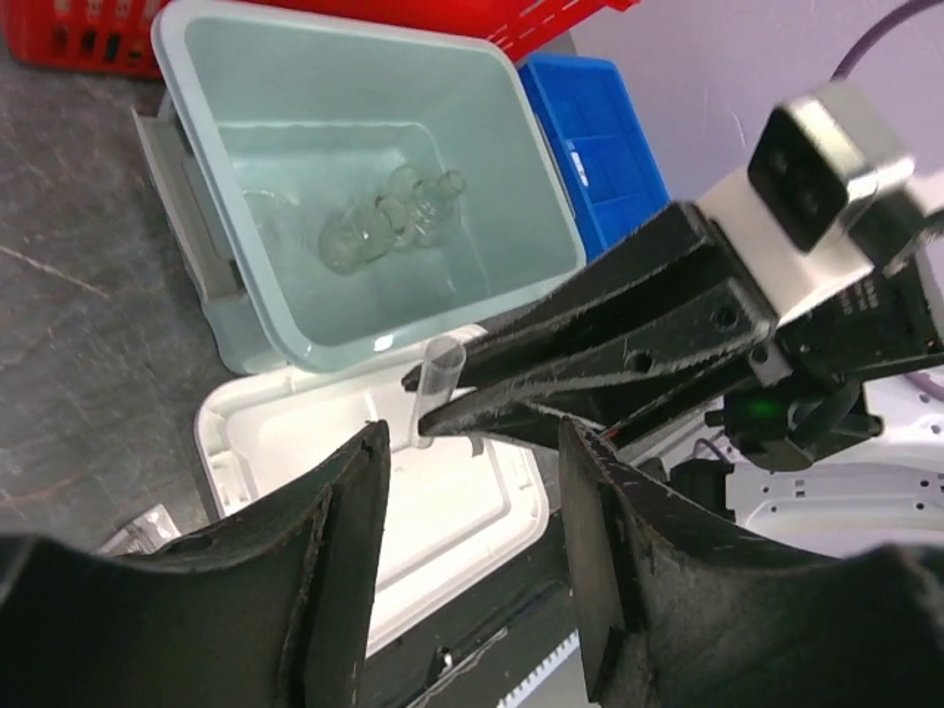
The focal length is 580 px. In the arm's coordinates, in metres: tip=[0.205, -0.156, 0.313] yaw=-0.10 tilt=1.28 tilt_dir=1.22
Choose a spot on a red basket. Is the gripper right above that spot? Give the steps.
Red basket: pixel (86, 36)
Going straight down, the gripper lands at: (174, 500)
Error right in the image ≈ -0.106 m
Error up in the image ≈ 0.272 m
Image right, in the arm's axes = (cos(yaw), sin(yaw)) = (cos(-0.10), sin(-0.10)) = (0.995, -0.100)
Image up, in the arm's axes = (-sin(yaw), cos(yaw)) = (0.100, 0.995)
Move = error right × image right + error up × image up = -0.106 × (0.995, -0.100) + 0.272 × (0.100, 0.995) = (-0.078, 0.281) m
Goal = tip + move = (0.205, -0.156) + (-0.078, 0.281) = (0.127, 0.125) m
Distance to move = √((-0.078)² + 0.281²) = 0.292 m
Lined up (within 0.02 m)? 0.292 ≥ 0.02, so no
